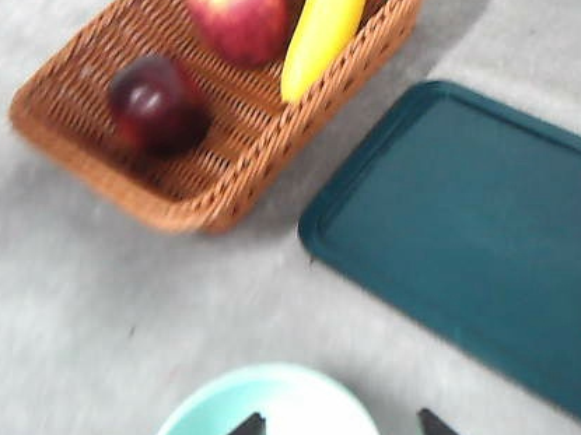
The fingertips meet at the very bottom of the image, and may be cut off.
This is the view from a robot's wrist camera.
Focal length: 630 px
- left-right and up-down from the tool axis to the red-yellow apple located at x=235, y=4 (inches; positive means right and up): [-3, 4]
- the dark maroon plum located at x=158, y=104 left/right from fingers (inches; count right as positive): -5
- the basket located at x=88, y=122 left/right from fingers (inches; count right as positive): -7
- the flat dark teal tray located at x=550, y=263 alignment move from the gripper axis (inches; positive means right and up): [5, -2]
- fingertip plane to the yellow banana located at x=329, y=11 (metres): 0.35
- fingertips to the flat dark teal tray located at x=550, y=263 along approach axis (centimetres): 24
